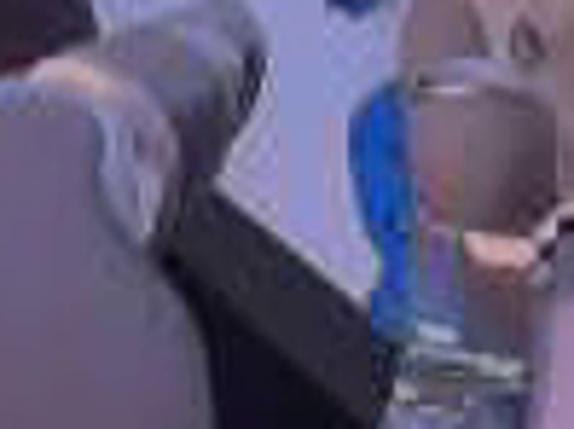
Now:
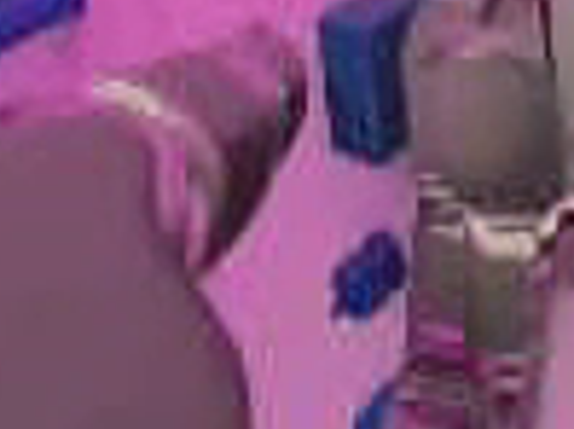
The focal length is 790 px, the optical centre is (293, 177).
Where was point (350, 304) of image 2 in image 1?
[344, 1]
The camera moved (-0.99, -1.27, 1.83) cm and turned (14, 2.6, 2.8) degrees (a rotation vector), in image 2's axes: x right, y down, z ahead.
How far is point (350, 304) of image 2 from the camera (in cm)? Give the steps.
Same point in image 1: (344, 1)
Lens distortion: too large to triangulate
Depth ≈ 18.9 cm
